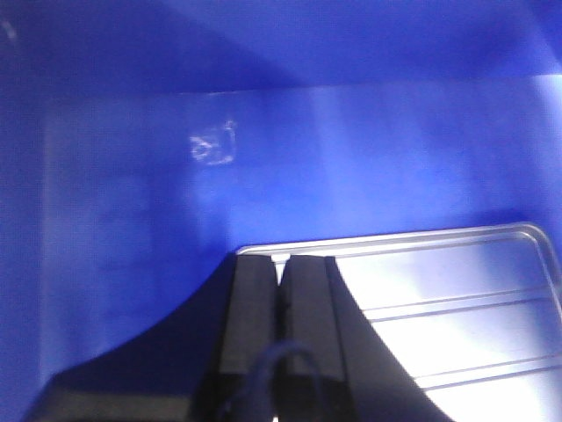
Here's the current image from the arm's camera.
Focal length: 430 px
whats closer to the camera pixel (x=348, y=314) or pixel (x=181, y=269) Pixel (x=348, y=314) is closer.
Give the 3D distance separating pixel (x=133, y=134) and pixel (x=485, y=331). Somewhere around 27.7 centimetres.
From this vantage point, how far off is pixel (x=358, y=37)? Pixel (x=358, y=37) sits about 30.6 centimetres away.
